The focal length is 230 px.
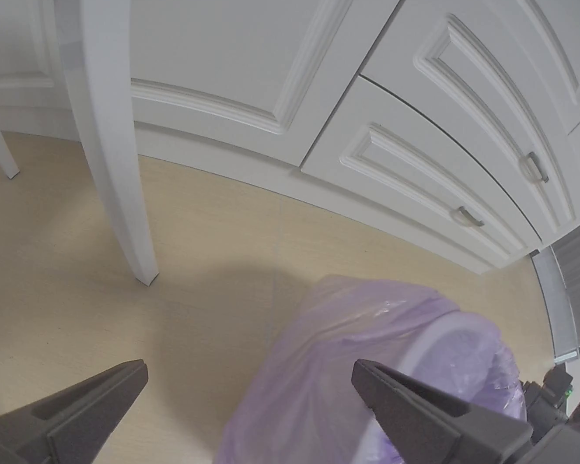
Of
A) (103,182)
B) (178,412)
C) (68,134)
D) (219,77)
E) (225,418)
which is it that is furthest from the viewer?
(68,134)

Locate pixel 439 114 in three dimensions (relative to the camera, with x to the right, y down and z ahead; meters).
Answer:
(0.231, -0.179, 0.300)

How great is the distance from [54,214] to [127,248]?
8.63 inches

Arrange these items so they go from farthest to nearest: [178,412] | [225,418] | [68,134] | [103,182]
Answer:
[68,134], [225,418], [178,412], [103,182]

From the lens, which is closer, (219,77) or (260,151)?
(219,77)

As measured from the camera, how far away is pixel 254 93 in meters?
0.297

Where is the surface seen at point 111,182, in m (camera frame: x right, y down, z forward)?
(-0.113, -0.035, 0.117)

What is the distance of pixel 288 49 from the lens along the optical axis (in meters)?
0.246

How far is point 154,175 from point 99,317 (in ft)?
0.867

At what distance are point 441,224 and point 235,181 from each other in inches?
19.13

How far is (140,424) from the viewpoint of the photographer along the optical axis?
17.3 cm

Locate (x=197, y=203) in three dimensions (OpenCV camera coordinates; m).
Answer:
(-0.158, -0.052, 0.370)

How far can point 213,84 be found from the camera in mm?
281

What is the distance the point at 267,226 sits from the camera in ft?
1.330

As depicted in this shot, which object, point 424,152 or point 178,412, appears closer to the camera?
point 178,412

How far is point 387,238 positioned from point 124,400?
571 mm

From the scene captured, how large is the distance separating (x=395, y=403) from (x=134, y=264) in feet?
0.885

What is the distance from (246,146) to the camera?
1.210 ft

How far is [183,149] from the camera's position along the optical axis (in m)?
0.375

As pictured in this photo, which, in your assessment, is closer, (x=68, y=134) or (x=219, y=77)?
(x=219, y=77)

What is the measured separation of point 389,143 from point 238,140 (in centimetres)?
24.9

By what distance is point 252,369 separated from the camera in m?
0.271

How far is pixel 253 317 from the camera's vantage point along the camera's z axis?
310mm
